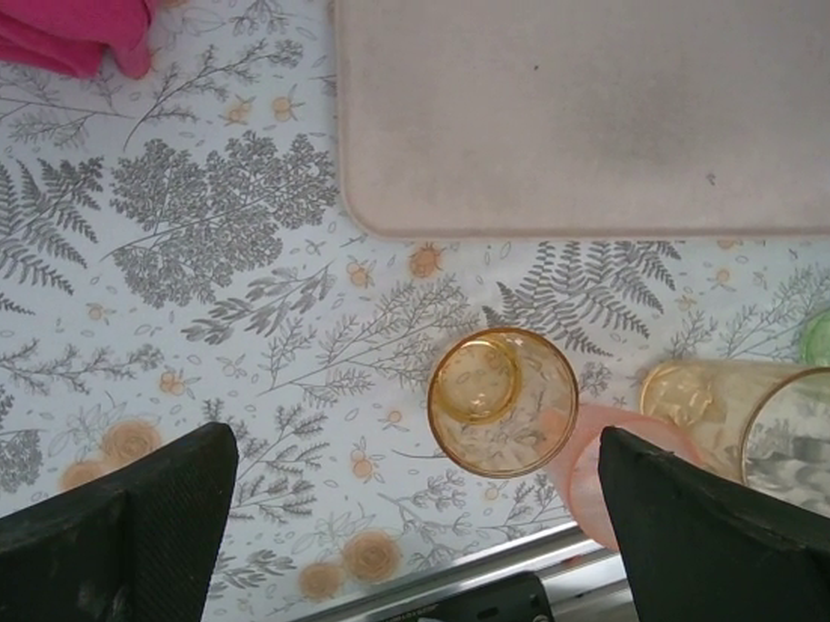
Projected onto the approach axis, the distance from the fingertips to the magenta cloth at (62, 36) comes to 24.6 cm.
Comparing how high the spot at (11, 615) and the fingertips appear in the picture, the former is lower.
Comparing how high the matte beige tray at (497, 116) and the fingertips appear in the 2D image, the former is higher.
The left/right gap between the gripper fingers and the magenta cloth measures 18.8 cm left.
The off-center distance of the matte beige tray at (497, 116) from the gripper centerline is 5.3 cm right.
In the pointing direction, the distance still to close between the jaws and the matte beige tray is 29.1 cm.
